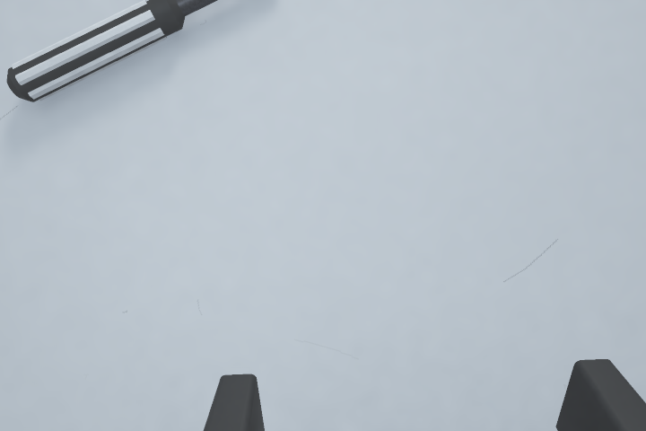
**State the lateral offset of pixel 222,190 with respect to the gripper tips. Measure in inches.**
Left by 2.3 in.

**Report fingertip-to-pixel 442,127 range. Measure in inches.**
4.0 in.

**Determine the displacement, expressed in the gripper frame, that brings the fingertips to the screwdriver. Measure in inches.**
Left by 4.0 in / up by 2.6 in / forward by 4.2 in.

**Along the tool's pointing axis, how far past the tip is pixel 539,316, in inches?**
1.8 in.

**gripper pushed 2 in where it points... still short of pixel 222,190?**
Yes.

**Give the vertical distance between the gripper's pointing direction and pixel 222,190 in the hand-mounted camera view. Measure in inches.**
Up by 0.7 in.

